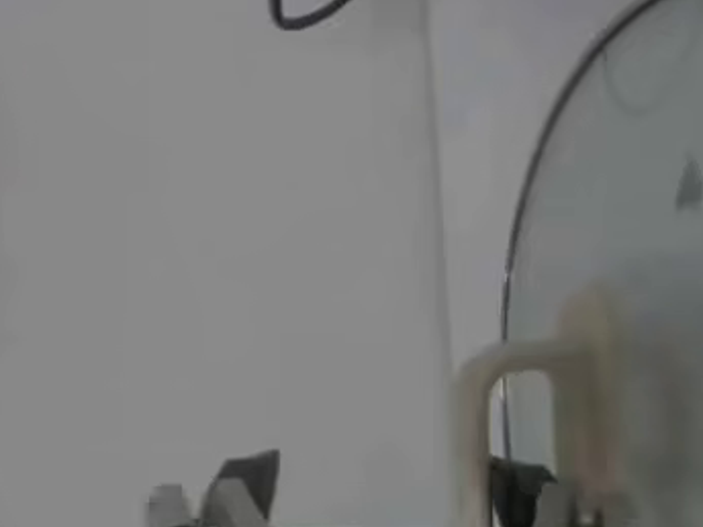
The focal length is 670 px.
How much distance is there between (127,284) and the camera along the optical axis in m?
0.441

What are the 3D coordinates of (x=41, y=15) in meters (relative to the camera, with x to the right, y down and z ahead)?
(-0.198, -0.158, 0.438)

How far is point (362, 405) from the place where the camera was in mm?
458

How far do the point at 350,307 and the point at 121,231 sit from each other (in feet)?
0.522

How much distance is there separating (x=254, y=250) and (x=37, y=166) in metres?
0.148

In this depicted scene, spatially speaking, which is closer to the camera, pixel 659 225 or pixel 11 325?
pixel 659 225

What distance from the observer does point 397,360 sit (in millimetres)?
461

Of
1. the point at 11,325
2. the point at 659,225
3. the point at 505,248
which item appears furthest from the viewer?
the point at 11,325

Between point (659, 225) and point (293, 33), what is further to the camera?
point (293, 33)

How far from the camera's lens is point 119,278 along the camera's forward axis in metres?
0.440

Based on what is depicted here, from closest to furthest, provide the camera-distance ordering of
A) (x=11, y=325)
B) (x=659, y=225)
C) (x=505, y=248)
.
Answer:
1. (x=659, y=225)
2. (x=505, y=248)
3. (x=11, y=325)

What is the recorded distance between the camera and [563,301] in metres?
0.279

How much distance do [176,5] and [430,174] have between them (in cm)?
20.1

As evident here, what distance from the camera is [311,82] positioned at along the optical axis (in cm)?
46.1

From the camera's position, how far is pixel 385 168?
46.5 cm

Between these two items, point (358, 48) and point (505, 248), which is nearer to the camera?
point (505, 248)

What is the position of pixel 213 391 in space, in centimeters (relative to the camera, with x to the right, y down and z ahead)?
(-9.3, 8.6, 44.6)

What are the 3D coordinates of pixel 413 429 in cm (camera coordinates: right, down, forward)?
(4.3, 11.6, 46.1)

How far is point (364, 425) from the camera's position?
457mm

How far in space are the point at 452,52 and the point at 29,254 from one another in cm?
29.6

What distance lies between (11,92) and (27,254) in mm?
103

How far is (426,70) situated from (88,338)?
0.289 meters

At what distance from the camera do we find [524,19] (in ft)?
1.029
